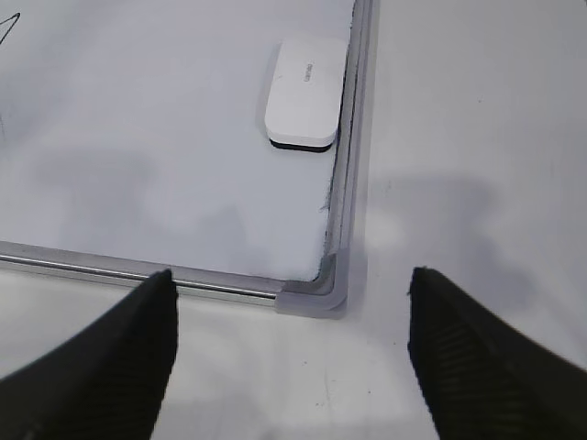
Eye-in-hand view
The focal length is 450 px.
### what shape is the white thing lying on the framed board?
Rectangular block with rounded corners

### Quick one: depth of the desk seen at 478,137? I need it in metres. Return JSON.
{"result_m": 0.403}

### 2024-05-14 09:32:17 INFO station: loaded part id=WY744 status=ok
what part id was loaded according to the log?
The loaded part id was WY744.

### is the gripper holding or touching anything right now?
No, the gripper is open with nothing between its fingers.

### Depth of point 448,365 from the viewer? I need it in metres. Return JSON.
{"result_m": 0.094}

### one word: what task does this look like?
Wiping

